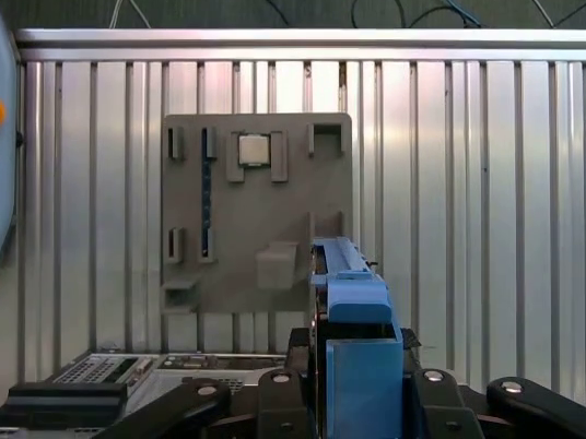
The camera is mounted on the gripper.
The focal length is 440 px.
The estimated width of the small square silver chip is 33 mm.
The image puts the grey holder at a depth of 474 mm.
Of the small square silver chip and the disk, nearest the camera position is the disk.
